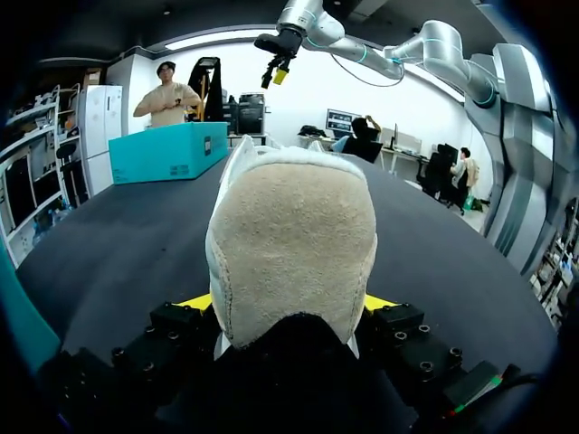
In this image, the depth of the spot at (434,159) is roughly 225.0 cm.
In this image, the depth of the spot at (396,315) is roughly 6.7 cm.
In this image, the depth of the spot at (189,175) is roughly 40.7 cm.
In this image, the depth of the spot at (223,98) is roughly 224.5 cm.
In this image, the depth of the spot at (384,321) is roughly 6.5 cm.
